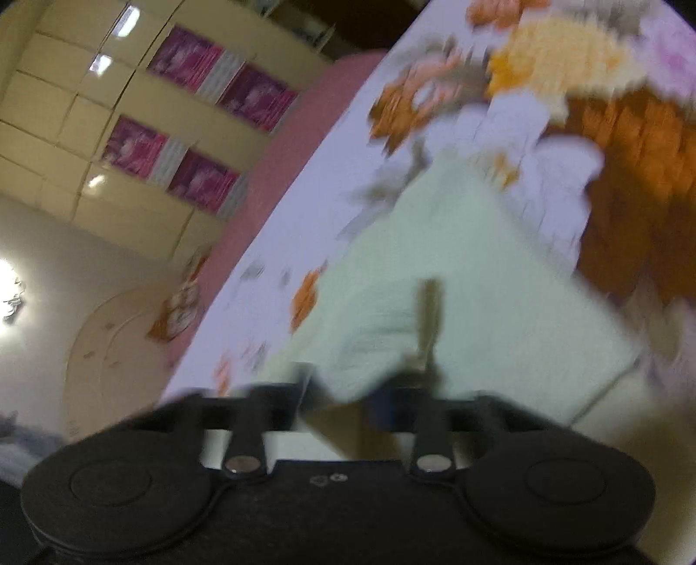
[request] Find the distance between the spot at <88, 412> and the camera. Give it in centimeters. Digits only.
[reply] 109.0
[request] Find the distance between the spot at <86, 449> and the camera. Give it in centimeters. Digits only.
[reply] 4.8
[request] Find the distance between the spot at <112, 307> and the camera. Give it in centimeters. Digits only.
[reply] 165.9
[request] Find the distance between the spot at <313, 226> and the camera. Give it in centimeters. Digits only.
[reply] 30.8
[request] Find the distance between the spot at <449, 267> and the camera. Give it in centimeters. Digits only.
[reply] 15.4
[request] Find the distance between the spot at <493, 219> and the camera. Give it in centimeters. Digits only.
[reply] 14.0
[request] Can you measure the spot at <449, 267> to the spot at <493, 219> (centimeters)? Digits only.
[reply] 3.3
